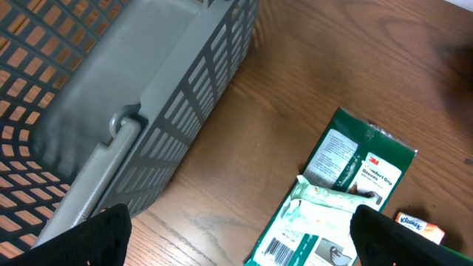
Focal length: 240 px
For someone standing behind the camera and looking the same way, is the grey basket at (99, 133) to their right or left? left
Were the grey basket at (99, 133) exchanged with an item placed at the very middle of the picture, in which direction, left or right, would the item be carried? left
